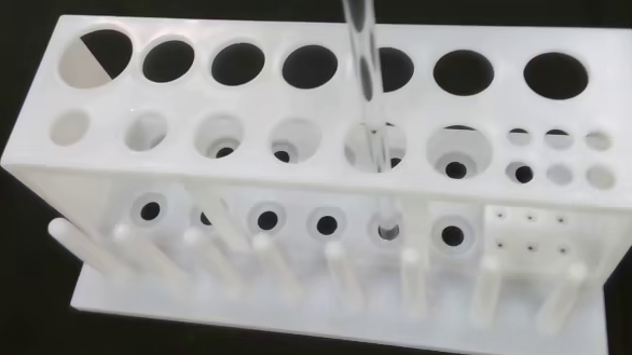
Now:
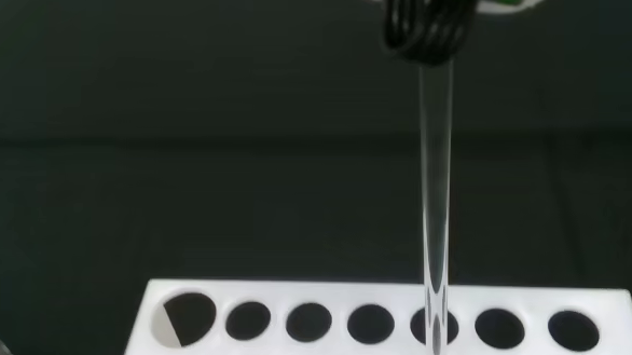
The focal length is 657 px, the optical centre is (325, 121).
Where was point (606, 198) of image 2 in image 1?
out of view
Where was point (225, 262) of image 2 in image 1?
[185, 10]
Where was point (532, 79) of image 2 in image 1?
out of view
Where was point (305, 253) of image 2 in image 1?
[274, 1]
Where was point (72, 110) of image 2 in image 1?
out of view
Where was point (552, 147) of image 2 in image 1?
out of view
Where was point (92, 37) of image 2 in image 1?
out of view
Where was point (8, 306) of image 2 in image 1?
out of view
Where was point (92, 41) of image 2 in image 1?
out of view
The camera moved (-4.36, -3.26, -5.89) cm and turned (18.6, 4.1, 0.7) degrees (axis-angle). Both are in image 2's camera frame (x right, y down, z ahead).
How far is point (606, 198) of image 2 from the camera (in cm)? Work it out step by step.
In image 1: out of view, so can't triangulate
Depth ≈ 45.4 cm
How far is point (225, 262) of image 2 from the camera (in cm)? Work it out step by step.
In image 1: (185, 10)
Lens distortion: small
Corrected for the turn = (185, 10) rotated by (-18.6, -4.1, -0.7) degrees = (135, 227)
Parallax in x = 135 - 225 = -90 px
Pixels from centre = 135 - 325 = -190 px
Depth = (focal length × move right - pixels from centre × move ahead) / parallax = (657 × (-4.36) - (-190) × (-5.89)) / (-90) = (-2864.52 - 1119.1) / (-90) = -3983.62 / (-90) = 44.3 cm
